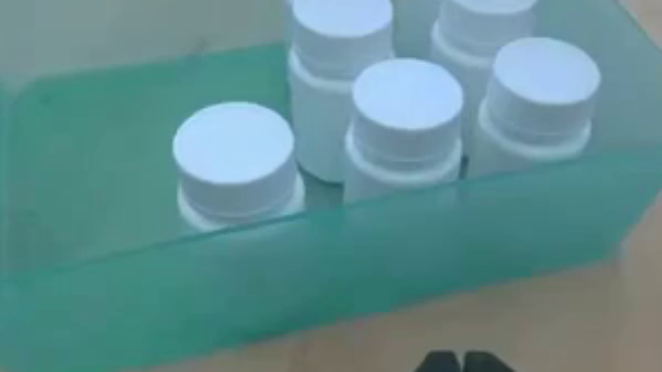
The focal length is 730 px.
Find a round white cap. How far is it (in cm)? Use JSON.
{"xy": [235, 162], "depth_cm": 21.0}
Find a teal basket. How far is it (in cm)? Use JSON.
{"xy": [96, 23], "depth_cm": 32.3}
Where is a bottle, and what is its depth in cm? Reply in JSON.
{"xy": [342, 12], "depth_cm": 25.5}
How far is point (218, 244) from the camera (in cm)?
20.2
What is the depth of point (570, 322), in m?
0.267
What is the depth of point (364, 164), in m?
0.240
